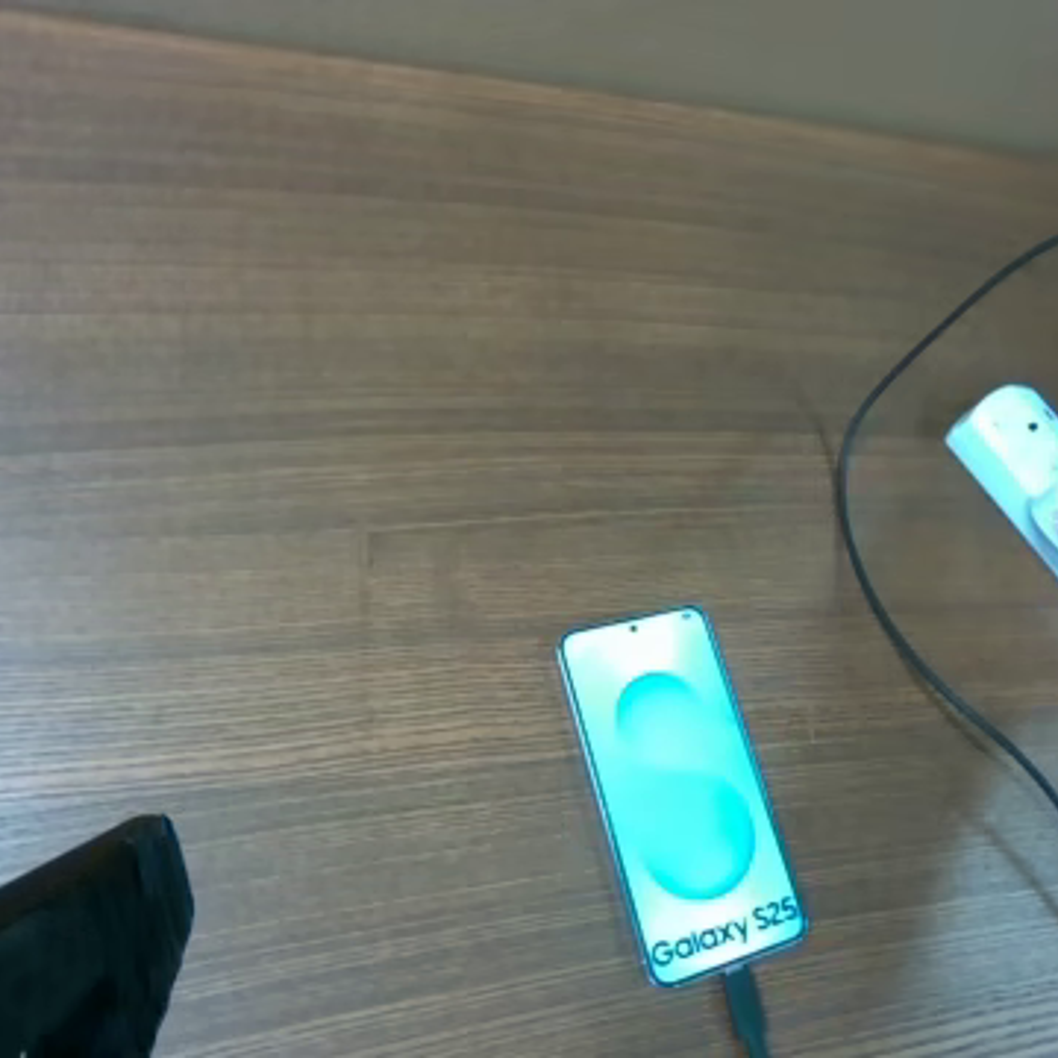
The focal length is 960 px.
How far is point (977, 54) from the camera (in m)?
0.59
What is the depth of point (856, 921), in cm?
40.3
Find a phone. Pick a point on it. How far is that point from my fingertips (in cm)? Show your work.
Where the fingertips would meet: at (647, 869), depth ≈ 9.5 cm
Phone: at (703, 871), depth ≈ 38.5 cm
Forward = object depth − fingertip depth = 38.5 − 9.5 = 29.0 cm
Right of the fingertips ≈ 2.0 cm
Down from the fingertips ≈ 10.4 cm
Distance = √(forward² + right² + down²) = √(29.0² + 2.0² + 10.4²) = 30.9 cm
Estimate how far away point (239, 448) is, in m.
0.41
